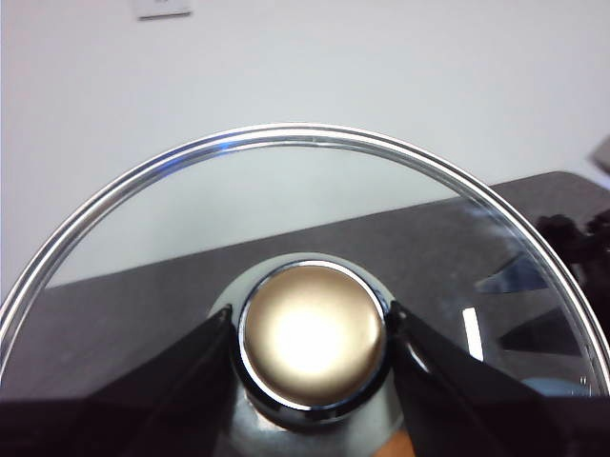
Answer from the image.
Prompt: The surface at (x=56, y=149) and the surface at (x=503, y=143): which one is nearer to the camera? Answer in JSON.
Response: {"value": "surface at (x=56, y=149)"}

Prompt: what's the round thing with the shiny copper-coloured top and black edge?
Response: it's the knob on a glass lid.

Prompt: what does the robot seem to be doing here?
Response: gripping a pot lid by its knob

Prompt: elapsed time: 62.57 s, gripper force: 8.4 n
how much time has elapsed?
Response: 62.57 s

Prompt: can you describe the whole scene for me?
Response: a clear glass lid with a shiny metal rim fills much of the view, with dark gripper fingers on either side of its knob. behind it there's a dark surface and a pale wall. some blurry dark items sit off to the right.

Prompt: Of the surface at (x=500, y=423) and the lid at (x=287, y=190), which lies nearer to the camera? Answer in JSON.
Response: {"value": "surface at (x=500, y=423)"}

